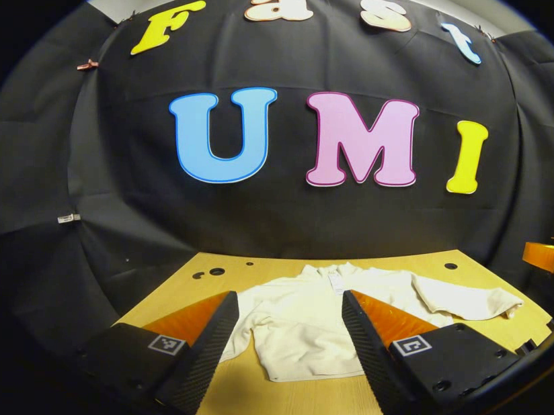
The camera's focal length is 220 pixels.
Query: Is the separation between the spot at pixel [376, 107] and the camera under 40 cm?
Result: no
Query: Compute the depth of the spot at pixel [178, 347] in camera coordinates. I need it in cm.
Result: 6.7 cm
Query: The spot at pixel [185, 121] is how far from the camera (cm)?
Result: 56.5 cm
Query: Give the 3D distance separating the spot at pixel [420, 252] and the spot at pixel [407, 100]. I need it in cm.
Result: 61.6 cm
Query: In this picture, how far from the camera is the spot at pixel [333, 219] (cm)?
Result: 66.5 cm
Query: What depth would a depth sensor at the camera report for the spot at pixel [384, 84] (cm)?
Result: 47.3 cm
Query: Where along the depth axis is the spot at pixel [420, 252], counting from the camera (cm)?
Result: 67.4 cm
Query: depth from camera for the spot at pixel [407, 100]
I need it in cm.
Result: 47.7 cm
